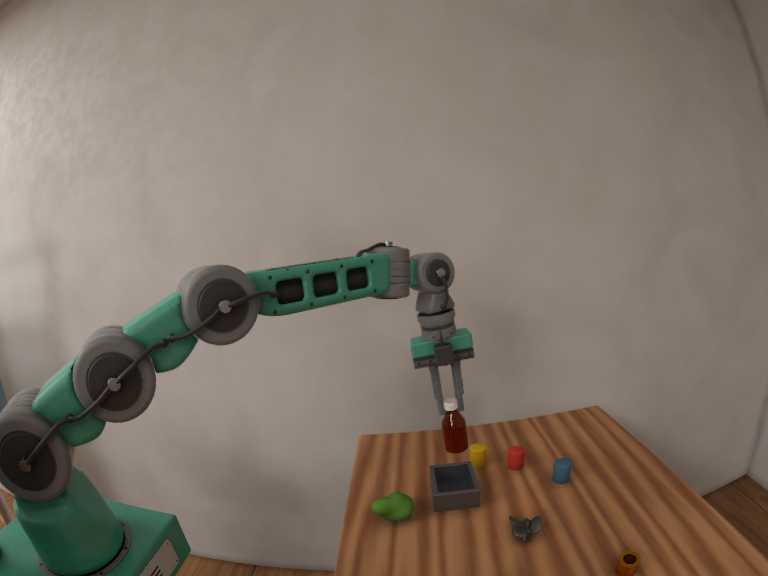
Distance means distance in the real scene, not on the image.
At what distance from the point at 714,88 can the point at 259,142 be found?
6.117 ft

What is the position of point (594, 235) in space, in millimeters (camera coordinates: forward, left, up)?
(1119, -702, 175)

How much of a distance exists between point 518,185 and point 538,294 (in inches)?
13.91

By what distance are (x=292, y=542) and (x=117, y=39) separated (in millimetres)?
2241

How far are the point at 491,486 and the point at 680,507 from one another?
449 millimetres

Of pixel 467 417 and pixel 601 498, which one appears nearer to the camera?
pixel 601 498

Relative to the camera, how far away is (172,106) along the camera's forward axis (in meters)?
1.10

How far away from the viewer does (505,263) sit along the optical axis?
1.14m

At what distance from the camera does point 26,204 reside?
45.50 inches

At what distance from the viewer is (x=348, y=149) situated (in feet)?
3.64

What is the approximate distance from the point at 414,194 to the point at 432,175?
0.268 feet

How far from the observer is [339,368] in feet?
3.92

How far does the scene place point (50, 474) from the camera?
0.882ft

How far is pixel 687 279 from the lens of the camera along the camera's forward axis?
1124mm

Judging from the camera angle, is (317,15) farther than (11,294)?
No

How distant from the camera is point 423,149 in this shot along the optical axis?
3.621 ft

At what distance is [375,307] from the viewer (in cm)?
116.7

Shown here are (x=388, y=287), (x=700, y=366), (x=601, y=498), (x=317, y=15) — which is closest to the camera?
(x=388, y=287)

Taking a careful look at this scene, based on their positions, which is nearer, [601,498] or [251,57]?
[601,498]

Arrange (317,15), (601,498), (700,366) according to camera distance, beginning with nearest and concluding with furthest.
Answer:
(601,498) → (317,15) → (700,366)

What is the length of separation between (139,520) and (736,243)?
2.04 meters

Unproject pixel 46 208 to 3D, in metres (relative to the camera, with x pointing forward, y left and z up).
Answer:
(1.156, 1.468, 0.346)

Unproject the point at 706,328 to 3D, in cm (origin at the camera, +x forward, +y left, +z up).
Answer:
(114.4, -131.7, -16.5)
